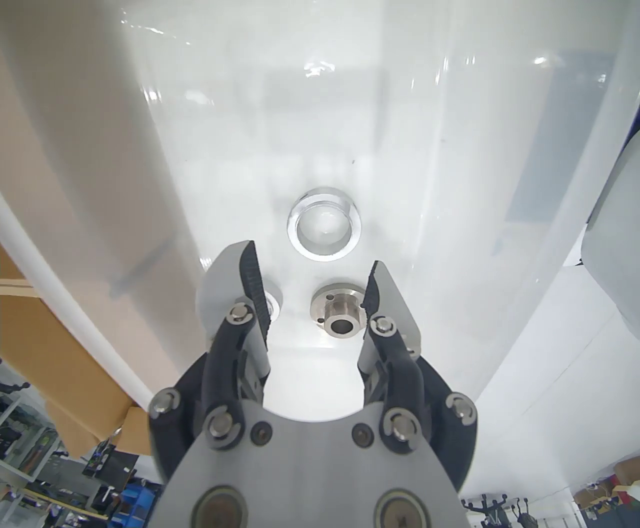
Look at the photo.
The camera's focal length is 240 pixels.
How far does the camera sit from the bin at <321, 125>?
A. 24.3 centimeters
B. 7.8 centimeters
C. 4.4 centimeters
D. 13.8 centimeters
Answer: D. 13.8 centimeters
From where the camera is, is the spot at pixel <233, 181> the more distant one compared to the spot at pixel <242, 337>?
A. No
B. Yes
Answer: B. Yes
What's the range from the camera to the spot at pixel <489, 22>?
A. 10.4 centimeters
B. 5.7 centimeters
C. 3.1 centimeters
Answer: A. 10.4 centimeters
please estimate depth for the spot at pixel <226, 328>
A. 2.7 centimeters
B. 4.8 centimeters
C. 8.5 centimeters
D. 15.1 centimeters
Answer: C. 8.5 centimeters
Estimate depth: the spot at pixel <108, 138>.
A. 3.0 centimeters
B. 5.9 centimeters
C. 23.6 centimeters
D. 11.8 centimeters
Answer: D. 11.8 centimeters
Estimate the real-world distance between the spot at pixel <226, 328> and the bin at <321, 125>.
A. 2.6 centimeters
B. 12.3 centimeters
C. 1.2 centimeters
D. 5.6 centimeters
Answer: B. 12.3 centimeters
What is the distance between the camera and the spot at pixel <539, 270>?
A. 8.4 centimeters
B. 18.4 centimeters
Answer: B. 18.4 centimeters
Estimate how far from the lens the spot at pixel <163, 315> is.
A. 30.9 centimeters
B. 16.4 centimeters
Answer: B. 16.4 centimeters
